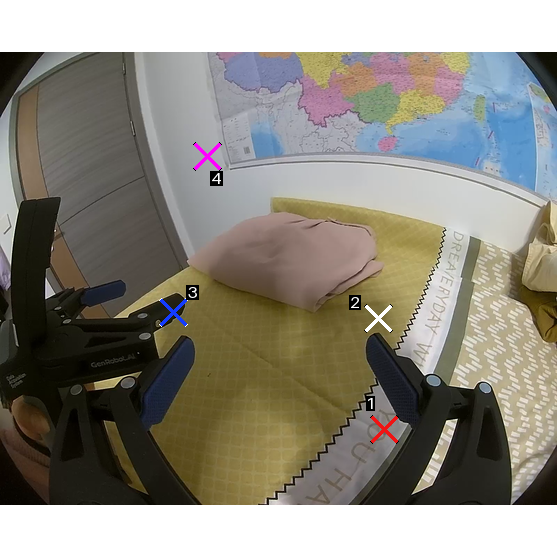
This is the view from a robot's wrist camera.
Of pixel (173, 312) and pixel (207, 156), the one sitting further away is pixel (207, 156).
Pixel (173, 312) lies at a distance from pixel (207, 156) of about 29 inches.
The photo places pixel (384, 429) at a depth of 5 inches.
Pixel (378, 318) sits 9 inches from the camera.
